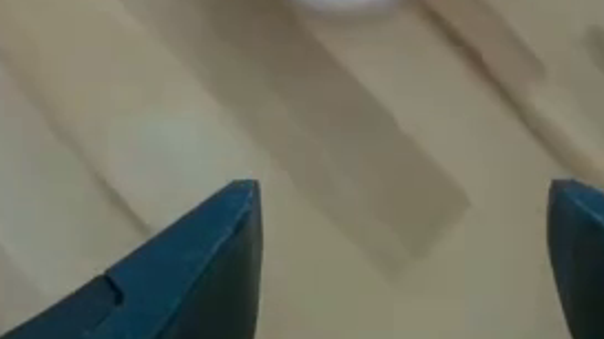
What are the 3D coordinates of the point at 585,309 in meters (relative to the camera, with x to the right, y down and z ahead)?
(0.037, 0.018, 0.093)

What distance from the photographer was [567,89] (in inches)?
10.73

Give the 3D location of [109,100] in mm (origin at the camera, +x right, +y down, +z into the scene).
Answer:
(-69, -25, 265)

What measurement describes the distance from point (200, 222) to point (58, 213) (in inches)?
7.29

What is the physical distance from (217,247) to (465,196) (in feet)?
0.650

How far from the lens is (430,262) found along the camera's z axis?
268 mm

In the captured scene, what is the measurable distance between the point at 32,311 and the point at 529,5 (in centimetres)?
21.4

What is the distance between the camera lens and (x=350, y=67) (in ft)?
0.884

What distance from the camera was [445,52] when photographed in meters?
0.271

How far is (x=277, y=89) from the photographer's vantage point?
0.879ft

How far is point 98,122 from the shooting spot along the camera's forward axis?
0.265m

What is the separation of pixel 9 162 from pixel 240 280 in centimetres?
19.6

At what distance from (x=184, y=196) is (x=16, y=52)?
3.15 inches

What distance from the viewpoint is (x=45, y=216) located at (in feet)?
0.861

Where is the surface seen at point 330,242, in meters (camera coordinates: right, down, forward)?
(0.011, 0.026, 0.267)

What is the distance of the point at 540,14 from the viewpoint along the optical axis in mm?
273

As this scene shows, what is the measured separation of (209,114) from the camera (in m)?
0.267
